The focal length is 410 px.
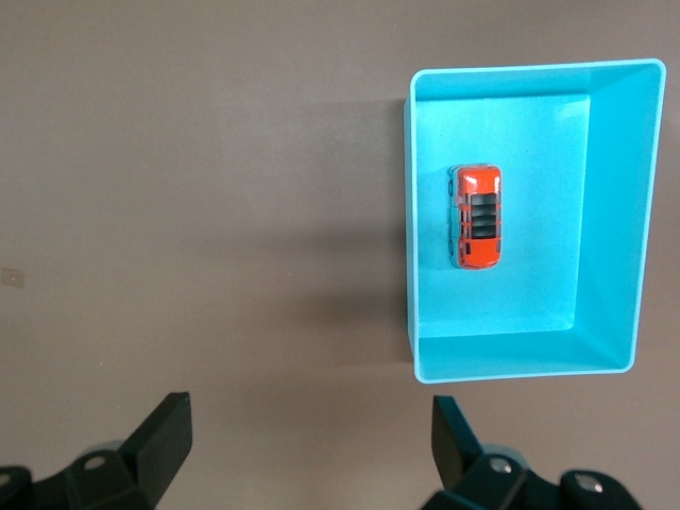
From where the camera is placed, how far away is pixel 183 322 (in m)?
0.533

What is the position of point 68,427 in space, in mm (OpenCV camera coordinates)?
(-379, 236, 562)

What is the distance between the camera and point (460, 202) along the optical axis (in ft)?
1.517

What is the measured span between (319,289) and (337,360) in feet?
0.331

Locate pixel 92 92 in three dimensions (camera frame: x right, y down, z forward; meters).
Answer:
(-0.291, -0.191, 0.474)

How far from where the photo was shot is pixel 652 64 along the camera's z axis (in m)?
0.377

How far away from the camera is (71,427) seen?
56.2 centimetres

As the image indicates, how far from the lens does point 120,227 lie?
50.7 centimetres

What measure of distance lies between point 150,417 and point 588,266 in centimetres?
52.0

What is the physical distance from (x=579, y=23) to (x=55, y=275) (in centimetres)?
70.0

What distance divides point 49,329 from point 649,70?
0.743 meters

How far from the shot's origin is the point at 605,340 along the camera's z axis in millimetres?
475

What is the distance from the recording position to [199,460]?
0.575m

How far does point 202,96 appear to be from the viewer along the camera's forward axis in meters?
0.477

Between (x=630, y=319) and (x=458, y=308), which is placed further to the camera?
(x=458, y=308)

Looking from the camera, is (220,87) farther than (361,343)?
No

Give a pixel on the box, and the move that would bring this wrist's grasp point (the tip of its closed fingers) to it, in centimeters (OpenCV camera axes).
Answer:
(610, 213), offset (31.1, -10.9, 29.4)

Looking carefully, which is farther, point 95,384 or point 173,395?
point 95,384
